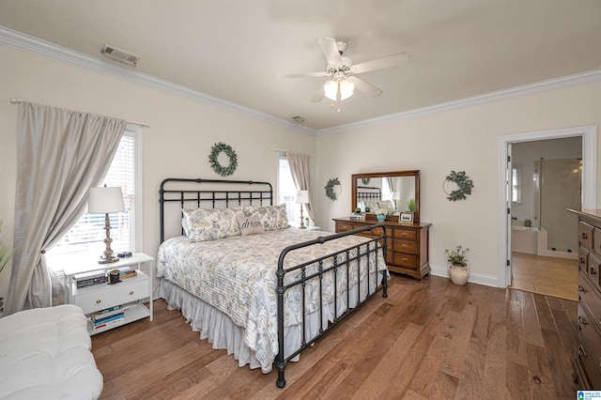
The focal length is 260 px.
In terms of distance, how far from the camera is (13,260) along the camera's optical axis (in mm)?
2354

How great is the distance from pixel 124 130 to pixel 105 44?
2.90 ft

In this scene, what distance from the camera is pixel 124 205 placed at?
9.20 ft

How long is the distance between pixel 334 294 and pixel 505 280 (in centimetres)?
294

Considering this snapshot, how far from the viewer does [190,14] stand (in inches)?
82.0

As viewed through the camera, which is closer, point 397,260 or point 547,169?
point 397,260

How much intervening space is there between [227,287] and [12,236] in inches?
82.6

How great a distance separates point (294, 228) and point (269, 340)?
242cm

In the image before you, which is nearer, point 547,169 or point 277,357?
point 277,357

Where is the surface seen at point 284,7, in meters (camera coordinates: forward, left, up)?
(2.00, 0.13, 1.51)

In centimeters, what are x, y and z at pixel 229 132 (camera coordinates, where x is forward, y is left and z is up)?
(410, 114, 108)

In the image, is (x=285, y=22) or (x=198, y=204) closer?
(x=285, y=22)

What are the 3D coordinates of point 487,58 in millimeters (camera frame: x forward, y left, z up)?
(2740, -2009, 1515)

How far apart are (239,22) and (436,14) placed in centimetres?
162

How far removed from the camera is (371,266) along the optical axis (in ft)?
10.2

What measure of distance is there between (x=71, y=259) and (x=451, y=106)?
543cm

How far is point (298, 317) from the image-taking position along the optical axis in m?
2.04

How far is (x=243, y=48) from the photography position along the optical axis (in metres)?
2.54

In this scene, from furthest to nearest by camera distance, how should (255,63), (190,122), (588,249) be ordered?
(190,122) > (255,63) > (588,249)

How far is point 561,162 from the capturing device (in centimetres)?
543

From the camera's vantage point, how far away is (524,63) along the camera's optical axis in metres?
2.84

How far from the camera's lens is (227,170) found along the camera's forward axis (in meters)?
4.06

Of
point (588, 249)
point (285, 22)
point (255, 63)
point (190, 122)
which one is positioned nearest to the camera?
point (588, 249)
